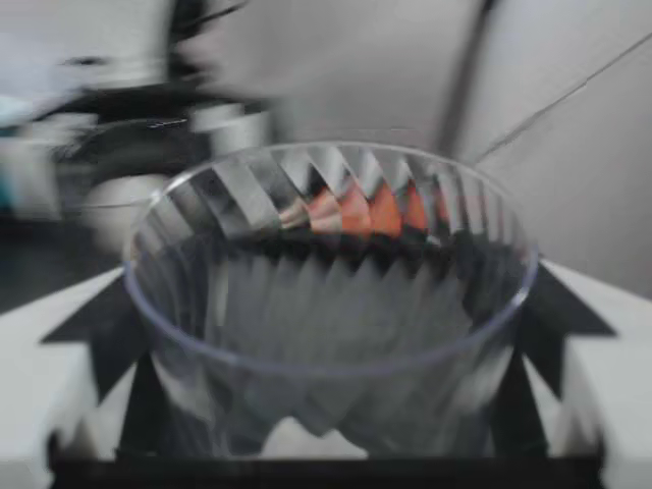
(1) How far does the spot at pixel (618, 196) sit from the spot at pixel (503, 143)? (Unit: centimetres)
Solution: 18.0
(2) How far does the spot at pixel (58, 52) sit from the spot at pixel (512, 23)? (Unit: centimetres)
Solution: 63.5
(3) How far does the spot at pixel (344, 129) sit from the spot at pixel (24, 55)? (Unit: centimetres)
Solution: 48.0
(4) Tell me how far into the scene the spot at pixel (344, 129) sits, measured from the camera. (Unit: centimetres)
Solution: 105.3
(5) At what distance from the camera does the spot at pixel (618, 196) appear? (Unit: centimetres)
Solution: 90.2
